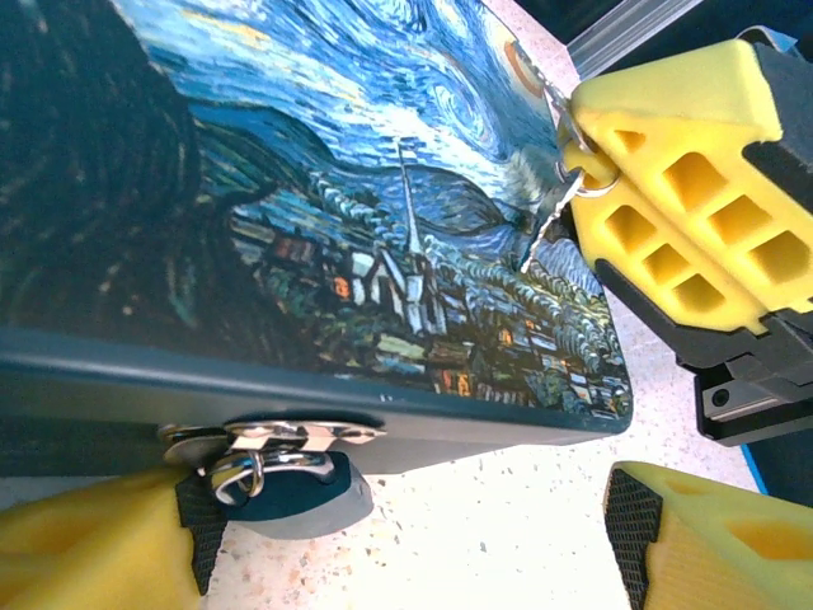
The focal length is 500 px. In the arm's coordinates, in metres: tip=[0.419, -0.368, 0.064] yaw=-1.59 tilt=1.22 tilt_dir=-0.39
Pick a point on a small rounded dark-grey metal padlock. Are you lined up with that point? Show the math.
Small rounded dark-grey metal padlock: pixel (290, 489)
Where the gripper would land if it went straight down: (413, 486)
Error right in the image ≈ -0.020 m
Error up in the image ≈ -0.002 m
Image right, in the arm's axes = (cos(yaw), sin(yaw)) = (cos(-1.59), sin(-1.59)) = (-0.019, -1.000)
Image up, in the arm's axes = (-sin(yaw), cos(yaw)) = (1.000, -0.019)
Move = error right * image right + error up * image up = -0.020 * (-0.019, -1.000) + (-0.002) * (1.000, -0.019) = (-0.002, 0.020) m
New position = tip + move = (0.419, -0.368) + (-0.002, 0.020) = (0.417, -0.348) m
Distance to move = sqrt((-0.002)^2 + 0.020^2) = 0.02010 m
Lined up (within 0.02 m)? 0.02010 >= 0.02, so no
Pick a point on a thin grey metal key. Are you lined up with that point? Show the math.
Thin grey metal key: pixel (546, 219)
Where the gripper would land if it went straight down: (413, 486)
Error right in the image ≈ 0.006 m
Error up in the image ≈ 0.050 m
Image right, in the arm's axes = (cos(yaw), sin(yaw)) = (cos(-1.59), sin(-1.59)) = (-0.019, -1.000)
Image up, in the arm's axes = (-sin(yaw), cos(yaw)) = (1.000, -0.019)
Move = error right * image right + error up * image up = 0.006 * (-0.019, -1.000) + 0.050 * (1.000, -0.019) = (0.050, -0.007) m
New position = tip + move = (0.419, -0.368) + (0.050, -0.007) = (0.469, -0.375) m
Distance to move = sqrt(0.050^2 + (-0.007)^2) = 0.050 m
Lined up (within 0.02 m)? 0.050 >= 0.02, so no
